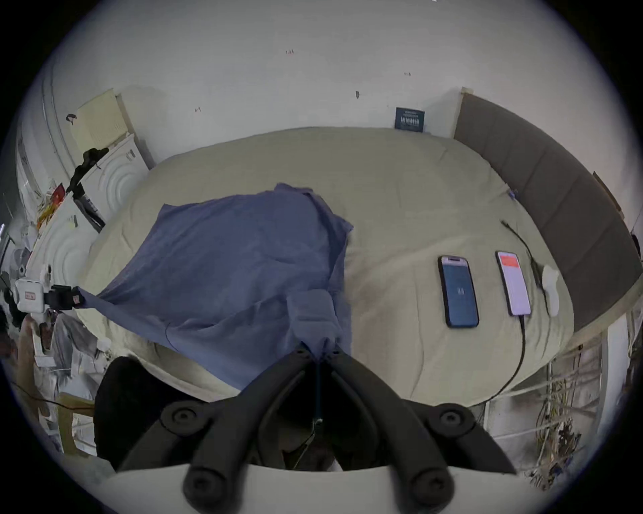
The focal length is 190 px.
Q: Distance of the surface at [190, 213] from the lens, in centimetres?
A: 46.9 centimeters
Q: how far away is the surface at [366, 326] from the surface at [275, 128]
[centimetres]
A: 115.7 centimeters
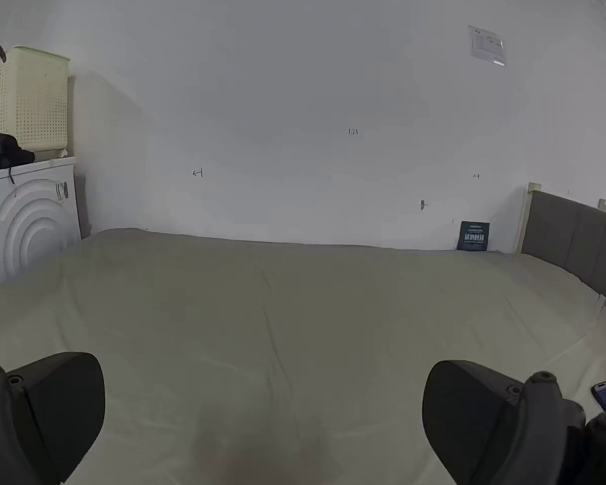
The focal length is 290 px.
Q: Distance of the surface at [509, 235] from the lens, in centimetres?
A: 124.7 centimeters
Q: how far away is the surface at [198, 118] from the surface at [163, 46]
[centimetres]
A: 38.9 centimeters
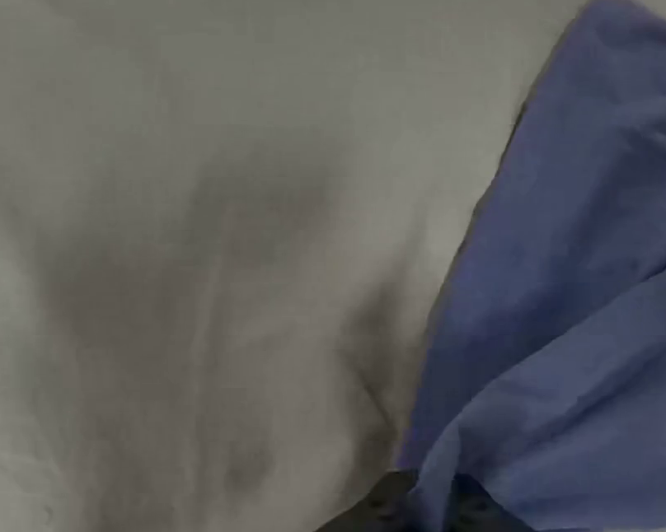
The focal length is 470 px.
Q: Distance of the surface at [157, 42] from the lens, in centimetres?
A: 18.6 centimeters
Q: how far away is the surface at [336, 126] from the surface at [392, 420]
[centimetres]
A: 11.5 centimeters
